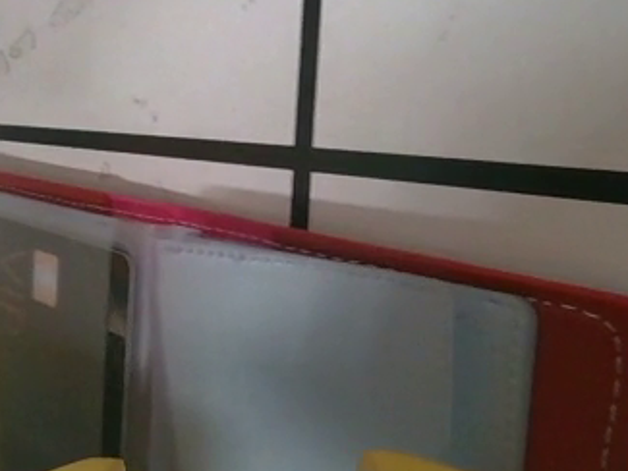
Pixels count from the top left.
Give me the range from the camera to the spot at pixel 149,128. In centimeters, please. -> 15 cm
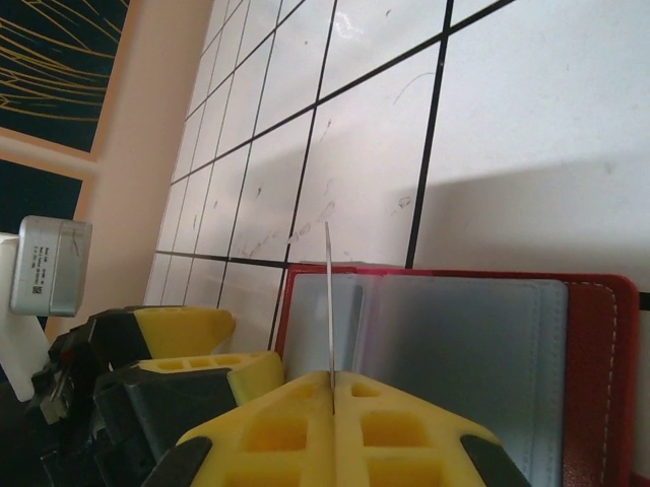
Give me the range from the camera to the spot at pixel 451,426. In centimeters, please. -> 7 cm
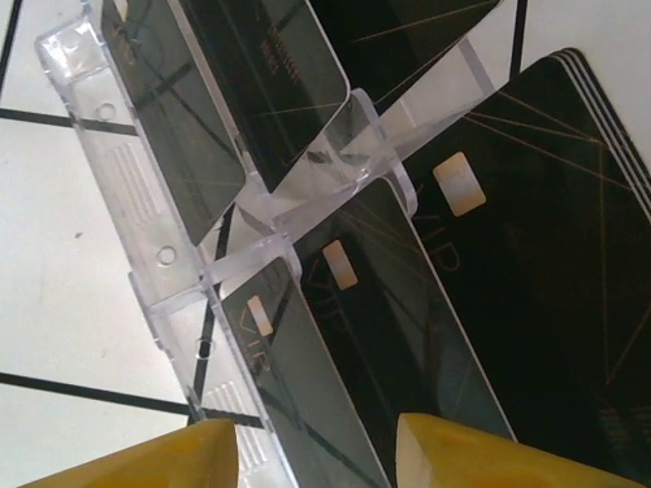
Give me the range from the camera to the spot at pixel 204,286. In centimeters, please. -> 16 cm
